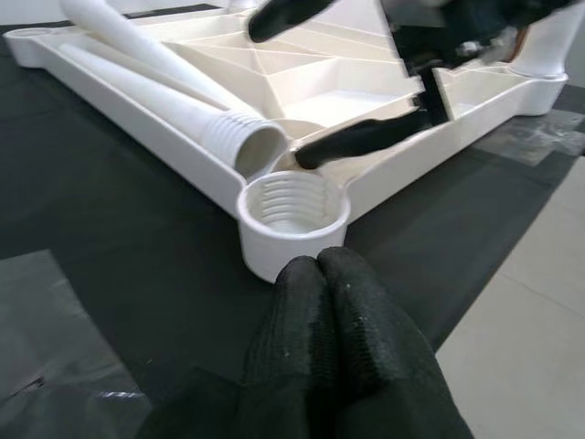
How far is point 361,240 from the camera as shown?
25.9 cm

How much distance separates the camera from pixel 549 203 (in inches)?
12.49

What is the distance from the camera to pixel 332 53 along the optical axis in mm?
512

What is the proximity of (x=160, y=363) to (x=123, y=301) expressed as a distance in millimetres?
47

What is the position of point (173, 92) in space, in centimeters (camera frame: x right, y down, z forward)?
(-10.2, -10.5, 30.7)

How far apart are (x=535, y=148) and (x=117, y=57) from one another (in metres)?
0.466

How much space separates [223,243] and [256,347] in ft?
0.599

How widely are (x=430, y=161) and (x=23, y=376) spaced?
30.5cm

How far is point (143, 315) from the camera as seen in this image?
0.198m

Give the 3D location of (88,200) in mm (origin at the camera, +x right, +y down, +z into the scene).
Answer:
(-152, -14, 270)

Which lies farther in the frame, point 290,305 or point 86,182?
point 86,182

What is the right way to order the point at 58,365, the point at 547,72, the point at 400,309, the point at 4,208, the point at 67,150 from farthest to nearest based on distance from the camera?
1. the point at 547,72
2. the point at 67,150
3. the point at 4,208
4. the point at 58,365
5. the point at 400,309

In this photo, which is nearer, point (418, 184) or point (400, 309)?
point (400, 309)

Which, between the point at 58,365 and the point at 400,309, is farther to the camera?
the point at 58,365

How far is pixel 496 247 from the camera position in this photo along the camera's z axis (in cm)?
26.4

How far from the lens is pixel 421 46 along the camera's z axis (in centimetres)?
18.6

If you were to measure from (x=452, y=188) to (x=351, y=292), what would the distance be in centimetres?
28.6

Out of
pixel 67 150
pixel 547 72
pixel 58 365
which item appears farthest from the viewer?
pixel 547 72

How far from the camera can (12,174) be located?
0.284 meters

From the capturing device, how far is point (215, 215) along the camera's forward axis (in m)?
0.267

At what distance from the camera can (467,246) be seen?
0.263m

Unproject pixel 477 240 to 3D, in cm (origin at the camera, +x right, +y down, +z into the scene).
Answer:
(13.2, 1.5, 26.8)

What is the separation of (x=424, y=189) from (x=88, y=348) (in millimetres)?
269
